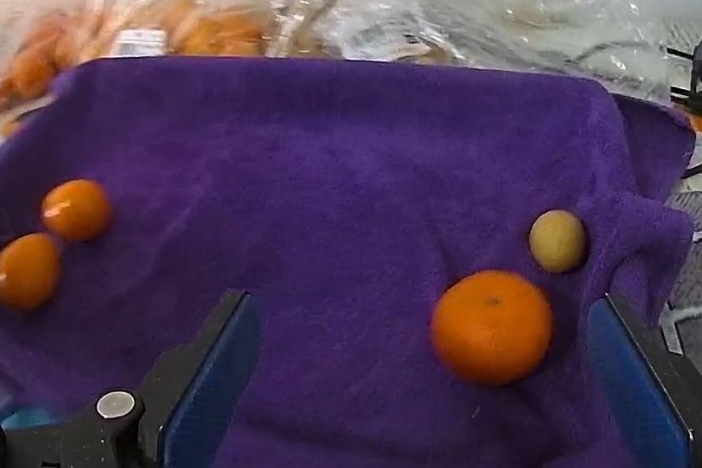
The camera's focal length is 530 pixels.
Is a small leftward camera yaw a good way to centre the small yellow fruit at pixel (558, 239)?
=> No
After mirroring the image left-to-right, which would appear higher, the mandarin at pixel (491, 328) or the small yellow fruit at pixel (558, 239)?
=> The small yellow fruit
In pixel coordinates where y counts downward from the top row, which of the mandarin at pixel (491, 328) or the small yellow fruit at pixel (558, 239) has the smaller y value?
=> The small yellow fruit
